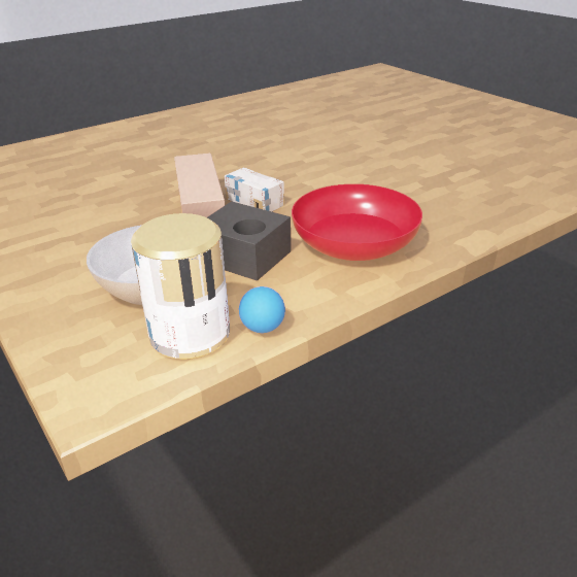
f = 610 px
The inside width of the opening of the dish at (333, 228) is 0.144 m.
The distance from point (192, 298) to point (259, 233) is 0.157 m.
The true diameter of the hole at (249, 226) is 0.035 m.
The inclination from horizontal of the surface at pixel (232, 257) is 90 degrees.
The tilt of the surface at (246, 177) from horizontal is 2 degrees.
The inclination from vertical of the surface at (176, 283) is 0 degrees.
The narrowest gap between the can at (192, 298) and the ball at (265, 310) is 0.010 m.
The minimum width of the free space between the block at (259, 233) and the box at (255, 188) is 0.061 m.
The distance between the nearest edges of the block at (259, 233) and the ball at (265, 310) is 0.060 m.
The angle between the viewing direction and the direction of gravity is 56 degrees.
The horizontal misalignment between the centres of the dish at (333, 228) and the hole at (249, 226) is 0.126 m.
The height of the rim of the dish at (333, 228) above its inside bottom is 0.031 m.
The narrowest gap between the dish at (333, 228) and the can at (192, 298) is 0.131 m.
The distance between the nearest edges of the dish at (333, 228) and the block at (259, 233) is 0.004 m.
